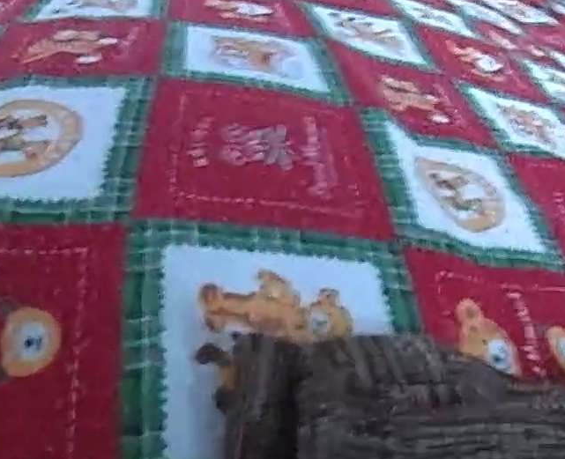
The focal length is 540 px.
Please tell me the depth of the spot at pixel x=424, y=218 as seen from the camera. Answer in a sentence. The depth of the spot at pixel x=424, y=218 is 21.8 cm.
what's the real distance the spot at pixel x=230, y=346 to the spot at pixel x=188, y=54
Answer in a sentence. The distance of the spot at pixel x=230, y=346 from the spot at pixel x=188, y=54 is about 18.6 cm.
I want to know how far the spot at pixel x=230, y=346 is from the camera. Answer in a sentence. From where the picture was taken, the spot at pixel x=230, y=346 is about 14.5 cm away.
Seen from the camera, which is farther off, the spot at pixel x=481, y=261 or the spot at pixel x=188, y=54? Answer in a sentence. Depth comparison of the spot at pixel x=481, y=261 and the spot at pixel x=188, y=54: the farther is the spot at pixel x=188, y=54.
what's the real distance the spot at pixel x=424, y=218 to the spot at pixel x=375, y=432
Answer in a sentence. The distance from the spot at pixel x=424, y=218 to the spot at pixel x=375, y=432 is 11.8 cm.
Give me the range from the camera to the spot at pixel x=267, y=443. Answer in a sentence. The spot at pixel x=267, y=443 is at a depth of 11.6 cm.
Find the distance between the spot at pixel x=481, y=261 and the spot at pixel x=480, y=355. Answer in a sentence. The spot at pixel x=480, y=355 lies at a distance from the spot at pixel x=481, y=261 of about 5.0 cm.
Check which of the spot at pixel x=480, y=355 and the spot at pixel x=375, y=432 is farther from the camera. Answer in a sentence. Of the spot at pixel x=480, y=355 and the spot at pixel x=375, y=432, the camera is farther from the spot at pixel x=480, y=355.
